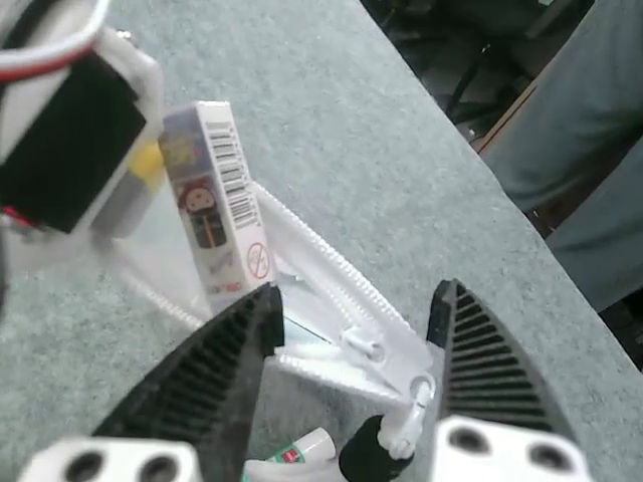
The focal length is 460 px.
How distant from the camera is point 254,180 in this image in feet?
1.273

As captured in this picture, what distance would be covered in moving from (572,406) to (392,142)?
0.286 m

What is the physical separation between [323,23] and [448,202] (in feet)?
0.861

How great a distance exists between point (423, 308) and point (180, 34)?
34.7 cm

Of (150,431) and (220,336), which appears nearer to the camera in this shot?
(150,431)

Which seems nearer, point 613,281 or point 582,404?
point 582,404

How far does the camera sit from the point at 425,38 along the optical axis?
1677mm

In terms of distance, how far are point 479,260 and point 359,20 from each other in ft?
1.105

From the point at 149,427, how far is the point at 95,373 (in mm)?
222

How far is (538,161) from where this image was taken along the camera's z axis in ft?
2.530

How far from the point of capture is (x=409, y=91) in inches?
20.60

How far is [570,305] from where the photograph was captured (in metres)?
0.432

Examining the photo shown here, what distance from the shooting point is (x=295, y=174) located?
407mm

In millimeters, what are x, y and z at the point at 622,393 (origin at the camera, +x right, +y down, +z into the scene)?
(269, 138, 399)

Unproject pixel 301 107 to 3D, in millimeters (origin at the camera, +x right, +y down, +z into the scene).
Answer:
(-13, -126, 453)

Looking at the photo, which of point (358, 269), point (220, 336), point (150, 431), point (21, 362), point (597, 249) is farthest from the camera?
point (597, 249)

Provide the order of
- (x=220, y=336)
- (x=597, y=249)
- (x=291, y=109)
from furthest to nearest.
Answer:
1. (x=597, y=249)
2. (x=291, y=109)
3. (x=220, y=336)

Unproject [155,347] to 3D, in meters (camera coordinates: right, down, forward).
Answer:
(-0.102, 0.072, 0.293)

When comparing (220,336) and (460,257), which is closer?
(220,336)

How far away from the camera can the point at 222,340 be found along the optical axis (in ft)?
0.357

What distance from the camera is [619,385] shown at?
40.2 cm

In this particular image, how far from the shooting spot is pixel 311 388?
1.025 feet
